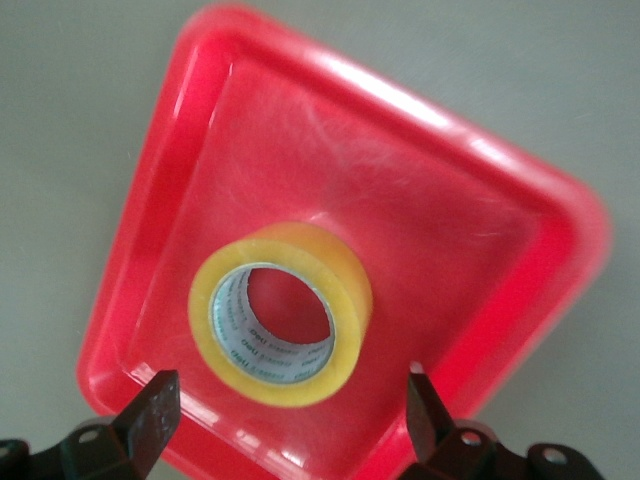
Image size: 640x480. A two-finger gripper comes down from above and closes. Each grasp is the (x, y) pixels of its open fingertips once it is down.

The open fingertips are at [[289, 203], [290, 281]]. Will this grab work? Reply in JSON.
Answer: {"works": true}

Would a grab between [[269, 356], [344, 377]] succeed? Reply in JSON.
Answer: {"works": false, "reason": "finger_hits_object"}

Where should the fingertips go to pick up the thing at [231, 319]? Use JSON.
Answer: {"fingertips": [[315, 331], [363, 371]]}

